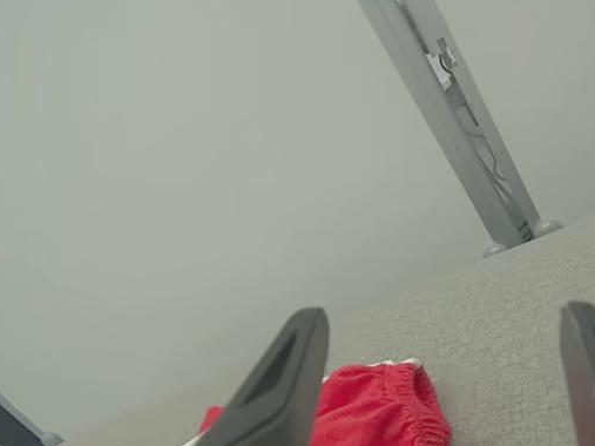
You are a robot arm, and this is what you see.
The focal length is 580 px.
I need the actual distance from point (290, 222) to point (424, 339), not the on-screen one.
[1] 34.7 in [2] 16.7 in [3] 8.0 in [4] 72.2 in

2

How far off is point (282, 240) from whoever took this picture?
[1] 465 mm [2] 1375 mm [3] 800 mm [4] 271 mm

3

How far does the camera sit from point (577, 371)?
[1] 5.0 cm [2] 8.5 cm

2

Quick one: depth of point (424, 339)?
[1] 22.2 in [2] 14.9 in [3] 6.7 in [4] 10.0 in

2

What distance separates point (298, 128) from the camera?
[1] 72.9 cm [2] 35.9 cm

1

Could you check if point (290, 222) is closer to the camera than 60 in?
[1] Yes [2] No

1

